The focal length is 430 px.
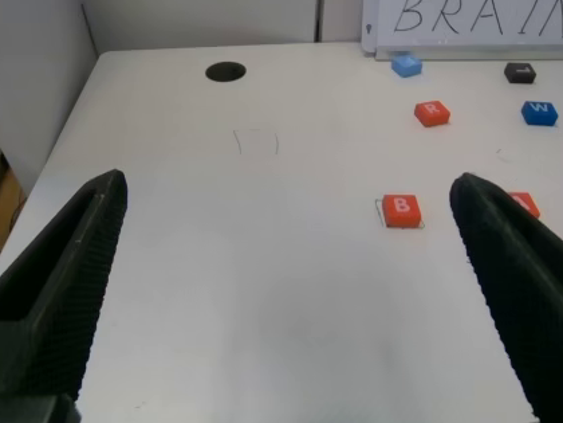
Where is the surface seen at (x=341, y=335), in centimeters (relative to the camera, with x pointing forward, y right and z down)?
(34.0, 4.5, 9.5)

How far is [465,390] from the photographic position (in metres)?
0.313

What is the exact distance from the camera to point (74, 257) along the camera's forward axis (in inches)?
3.41

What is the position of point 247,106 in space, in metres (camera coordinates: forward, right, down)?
(0.557, -0.045, -0.136)

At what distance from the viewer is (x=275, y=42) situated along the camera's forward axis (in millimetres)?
680

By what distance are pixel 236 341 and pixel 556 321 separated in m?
0.276

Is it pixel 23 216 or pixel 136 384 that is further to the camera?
pixel 23 216

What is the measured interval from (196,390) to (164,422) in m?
0.029

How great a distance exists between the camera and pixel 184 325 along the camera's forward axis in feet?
1.120

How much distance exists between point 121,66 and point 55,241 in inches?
24.37

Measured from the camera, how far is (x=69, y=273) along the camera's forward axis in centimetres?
8.3

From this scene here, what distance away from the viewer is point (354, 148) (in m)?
0.498

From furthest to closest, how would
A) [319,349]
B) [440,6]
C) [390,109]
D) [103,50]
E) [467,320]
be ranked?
[103,50], [440,6], [390,109], [467,320], [319,349]

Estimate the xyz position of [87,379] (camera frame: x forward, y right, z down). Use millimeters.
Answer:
(309, -142, 123)

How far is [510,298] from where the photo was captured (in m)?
0.097

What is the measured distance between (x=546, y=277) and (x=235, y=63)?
1.989 feet

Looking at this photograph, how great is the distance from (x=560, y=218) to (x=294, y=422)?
1.054 ft

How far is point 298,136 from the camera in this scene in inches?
20.21

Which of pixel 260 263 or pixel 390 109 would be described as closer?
pixel 260 263

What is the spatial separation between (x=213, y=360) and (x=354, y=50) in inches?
20.48

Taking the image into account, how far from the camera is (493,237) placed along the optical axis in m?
0.103

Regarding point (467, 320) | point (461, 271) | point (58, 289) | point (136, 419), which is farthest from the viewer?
point (461, 271)

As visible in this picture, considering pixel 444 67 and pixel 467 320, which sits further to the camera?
pixel 444 67
